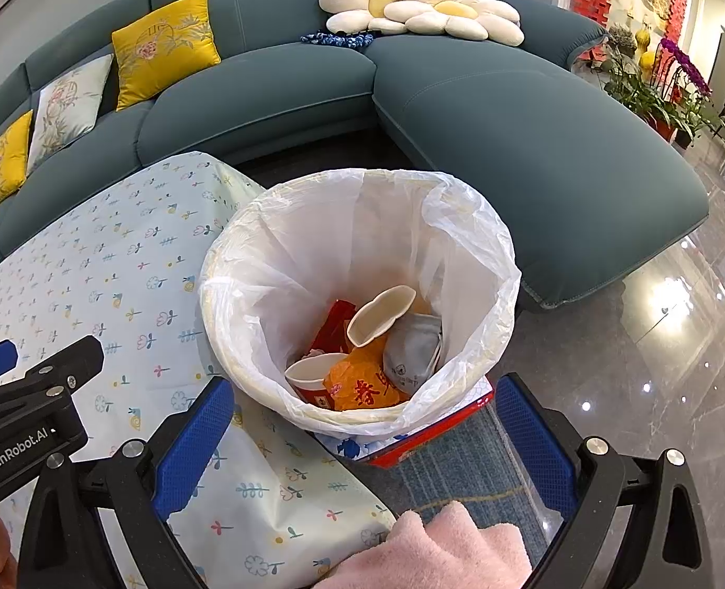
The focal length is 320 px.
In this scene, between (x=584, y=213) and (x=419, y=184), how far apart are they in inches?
11.04

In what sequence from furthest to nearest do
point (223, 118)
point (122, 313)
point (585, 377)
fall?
1. point (223, 118)
2. point (585, 377)
3. point (122, 313)

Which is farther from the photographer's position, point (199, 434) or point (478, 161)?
point (478, 161)

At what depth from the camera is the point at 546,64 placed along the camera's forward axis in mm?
667

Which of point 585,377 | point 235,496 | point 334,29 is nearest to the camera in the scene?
point 235,496

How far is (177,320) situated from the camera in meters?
0.256

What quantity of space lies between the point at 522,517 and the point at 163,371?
0.664 m

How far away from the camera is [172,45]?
2.376 feet

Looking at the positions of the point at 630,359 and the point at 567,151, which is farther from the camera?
the point at 630,359

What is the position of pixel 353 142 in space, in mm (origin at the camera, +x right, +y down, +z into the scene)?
(-34, -577, 1142)

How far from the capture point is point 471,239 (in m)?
0.248

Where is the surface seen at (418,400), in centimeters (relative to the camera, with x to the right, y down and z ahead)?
(3.2, 6.1, 17.8)

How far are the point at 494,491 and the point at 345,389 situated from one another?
1.431 feet

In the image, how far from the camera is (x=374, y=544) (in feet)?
0.674

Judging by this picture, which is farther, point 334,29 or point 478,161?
point 334,29

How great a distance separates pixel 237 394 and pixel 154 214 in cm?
27.2

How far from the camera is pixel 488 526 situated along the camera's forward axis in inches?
18.84

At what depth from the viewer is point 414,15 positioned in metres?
0.852

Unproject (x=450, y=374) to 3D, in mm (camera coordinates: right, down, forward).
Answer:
(54, 49, 191)

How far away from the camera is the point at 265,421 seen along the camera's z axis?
243 millimetres

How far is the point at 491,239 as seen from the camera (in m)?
0.240

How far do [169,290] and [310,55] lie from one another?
2.799 ft

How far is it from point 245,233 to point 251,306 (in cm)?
6.7
